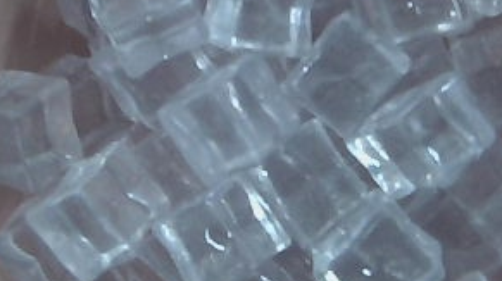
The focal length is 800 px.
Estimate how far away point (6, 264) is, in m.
0.19
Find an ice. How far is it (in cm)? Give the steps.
Pixel: (14, 121)
Edge pixels: (4, 71), (30, 192)
Span in pixels = √((30 − 4)² + (192 − 71)²) = 124 px
Physical span ≈ 3.1 cm
Distance = focal length × physical span / span in pixels = 800 × 3.1 / 124 = 20.0 cm
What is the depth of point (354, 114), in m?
0.18
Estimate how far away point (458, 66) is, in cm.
19.2
